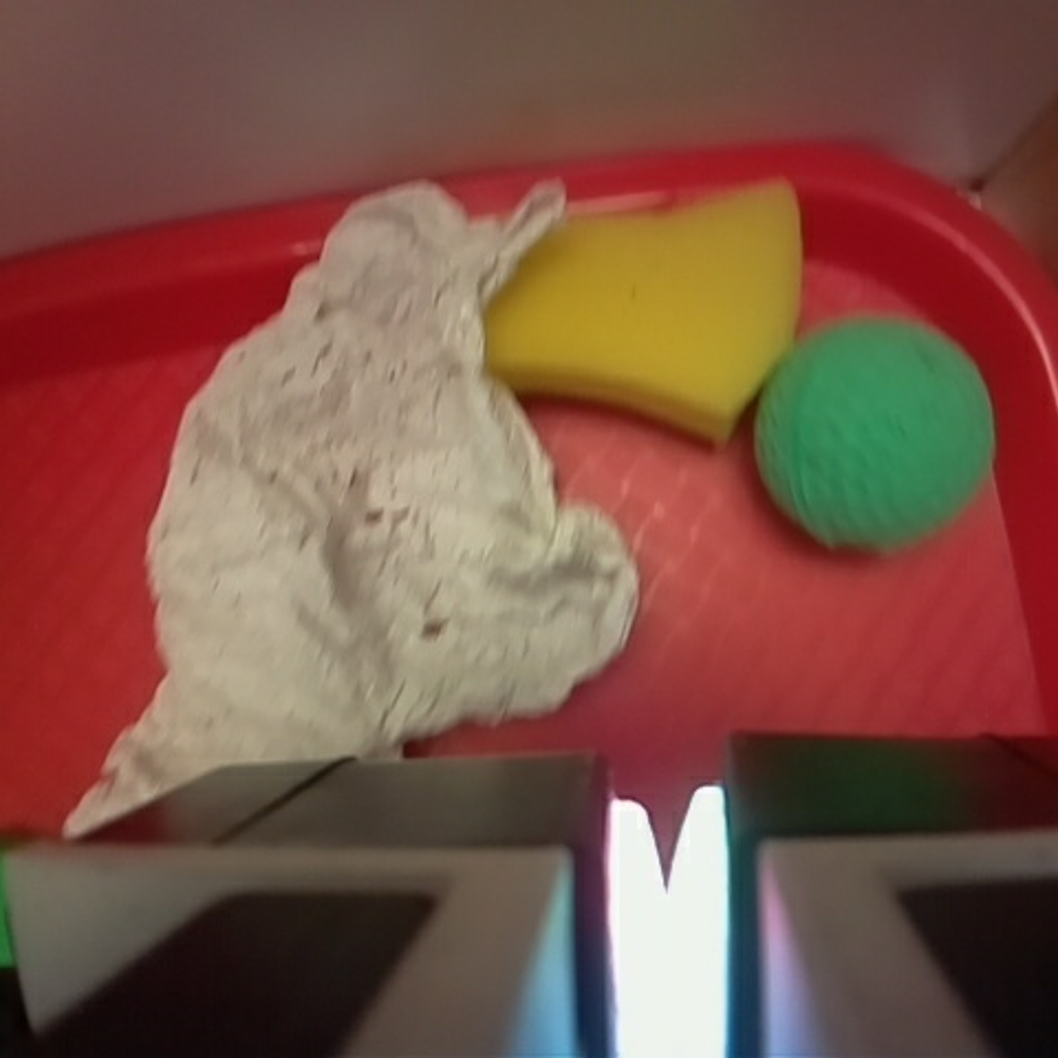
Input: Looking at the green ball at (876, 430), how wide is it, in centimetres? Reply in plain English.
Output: From the image, the width of the green ball at (876, 430) is estimated at 4.2 cm.
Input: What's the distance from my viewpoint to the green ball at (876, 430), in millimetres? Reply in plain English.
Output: The range from the camera to the green ball at (876, 430) is 122 mm.
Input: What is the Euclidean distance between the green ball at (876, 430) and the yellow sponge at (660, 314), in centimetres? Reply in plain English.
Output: Taking depth into account, the green ball at (876, 430) and the yellow sponge at (660, 314) are 4.4 cm apart.
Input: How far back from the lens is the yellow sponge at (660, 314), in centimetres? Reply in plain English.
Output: In this image, the depth of the yellow sponge at (660, 314) is roughly 13.1 cm.
